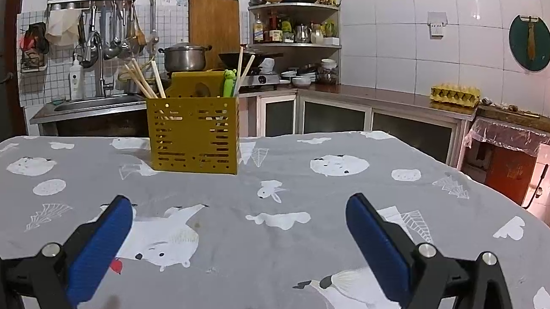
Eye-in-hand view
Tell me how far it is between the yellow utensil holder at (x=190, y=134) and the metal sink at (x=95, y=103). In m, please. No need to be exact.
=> Roughly 1.11 m in a straight line.
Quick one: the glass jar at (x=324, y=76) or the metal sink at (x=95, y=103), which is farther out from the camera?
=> The glass jar is the farther one.
